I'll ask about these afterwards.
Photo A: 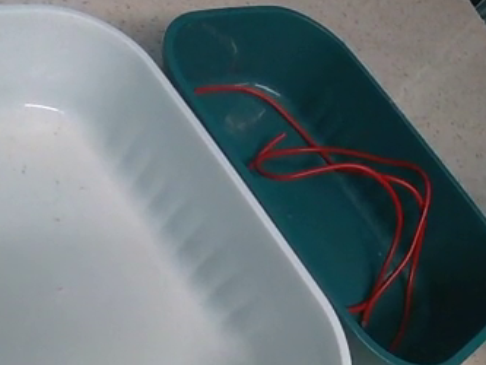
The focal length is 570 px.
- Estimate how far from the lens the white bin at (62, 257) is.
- 10.9 inches or so.
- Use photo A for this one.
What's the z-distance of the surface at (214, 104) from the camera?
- The camera is 15.9 inches from the surface at (214, 104).
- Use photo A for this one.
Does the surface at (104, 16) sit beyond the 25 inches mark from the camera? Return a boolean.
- false
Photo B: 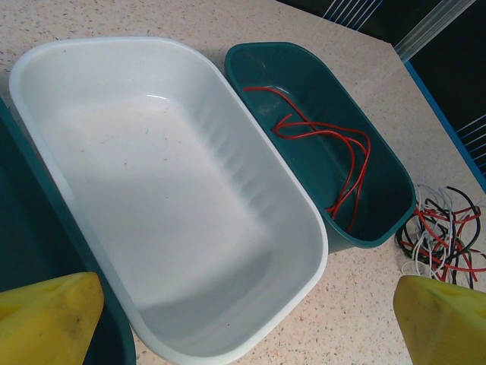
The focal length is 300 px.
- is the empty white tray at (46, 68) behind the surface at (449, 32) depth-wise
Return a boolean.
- false
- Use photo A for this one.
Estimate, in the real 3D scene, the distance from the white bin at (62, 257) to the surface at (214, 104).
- Best guess: 6.8 inches.
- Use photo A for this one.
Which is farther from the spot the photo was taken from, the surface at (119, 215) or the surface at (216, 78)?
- The surface at (216, 78) is the farther one.
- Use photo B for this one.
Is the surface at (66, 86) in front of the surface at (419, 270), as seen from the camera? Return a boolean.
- true
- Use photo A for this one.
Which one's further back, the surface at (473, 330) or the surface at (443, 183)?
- The surface at (443, 183) sits farther back.
